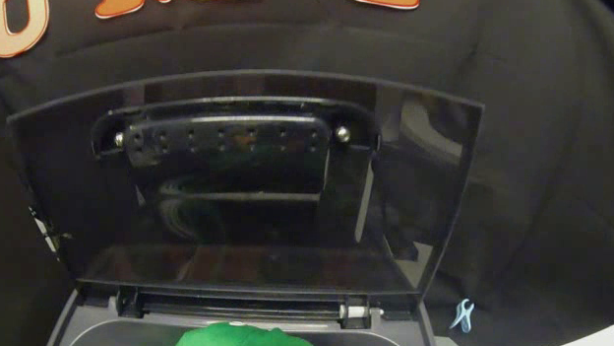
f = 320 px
- Say the depth of the surface at 380,183. I need it in centimetres.
- Around 22.9 centimeters.
- Please tell me the depth of the small light-blue clip located at 462,314 as seen from the camera. I need it in centimetres.
- Around 100.1 centimeters.
- Which lies at a shorter distance from the camera: the surface at 37,189 or the surface at 133,291?
- The surface at 37,189.
- Estimate how far from the lens the surface at 244,57 is. I need it in centimetres.
- Around 66.5 centimeters.
- Work out how far the surface at 302,106 is from the camera's viewpoint. I need it in centimetres.
- Around 20.5 centimeters.
- depth from camera for the surface at 163,31
I need it in centimetres.
- Around 61.9 centimeters.
